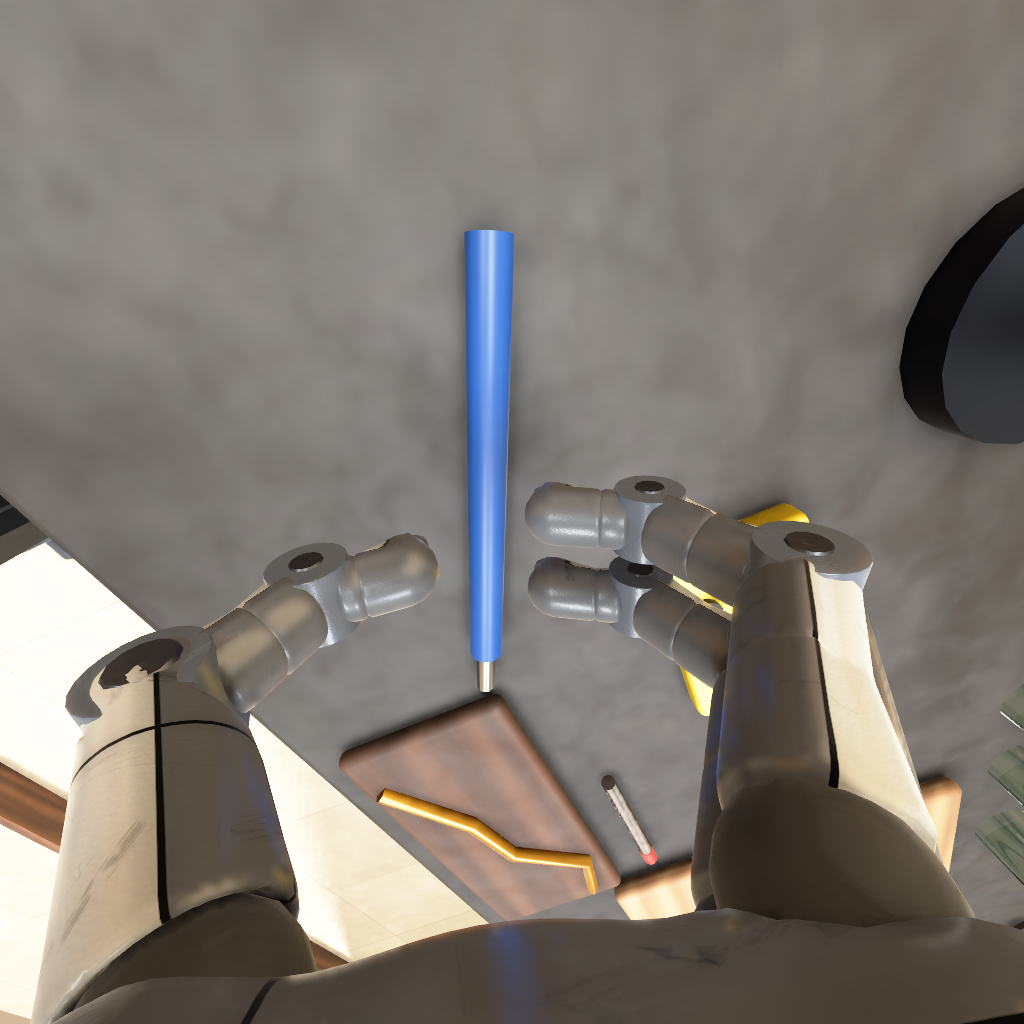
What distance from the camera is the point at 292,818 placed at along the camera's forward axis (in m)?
1.807

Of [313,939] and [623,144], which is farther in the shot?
[313,939]

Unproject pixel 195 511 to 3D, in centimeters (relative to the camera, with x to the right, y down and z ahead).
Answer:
(-16.2, 0.0, 21.7)

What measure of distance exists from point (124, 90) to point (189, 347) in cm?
8.3

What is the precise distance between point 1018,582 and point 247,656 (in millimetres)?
462

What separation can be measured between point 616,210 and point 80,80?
0.194 meters

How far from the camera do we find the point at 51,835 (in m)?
1.543

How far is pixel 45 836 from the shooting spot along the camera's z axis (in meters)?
1.528

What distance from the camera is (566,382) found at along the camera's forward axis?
206 mm

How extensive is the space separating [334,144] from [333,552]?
0.521 ft

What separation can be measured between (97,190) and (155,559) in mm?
165

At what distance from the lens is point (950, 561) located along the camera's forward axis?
283mm

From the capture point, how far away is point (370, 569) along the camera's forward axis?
0.099 metres

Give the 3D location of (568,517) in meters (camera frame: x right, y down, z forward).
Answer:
(0.013, 0.001, 0.099)

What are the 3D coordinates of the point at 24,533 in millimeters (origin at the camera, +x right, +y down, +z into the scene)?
(-852, 38, 741)

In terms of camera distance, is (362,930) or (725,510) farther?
(362,930)

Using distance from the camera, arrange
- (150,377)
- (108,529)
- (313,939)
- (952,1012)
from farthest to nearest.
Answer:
(313,939)
(108,529)
(150,377)
(952,1012)

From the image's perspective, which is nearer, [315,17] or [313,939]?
[315,17]

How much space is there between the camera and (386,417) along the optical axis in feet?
0.672

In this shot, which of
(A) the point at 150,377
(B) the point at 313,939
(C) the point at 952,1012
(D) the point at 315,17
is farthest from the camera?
(B) the point at 313,939

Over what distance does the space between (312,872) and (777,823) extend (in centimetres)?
276.9

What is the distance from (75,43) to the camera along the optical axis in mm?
140

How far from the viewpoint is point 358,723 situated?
0.298 metres
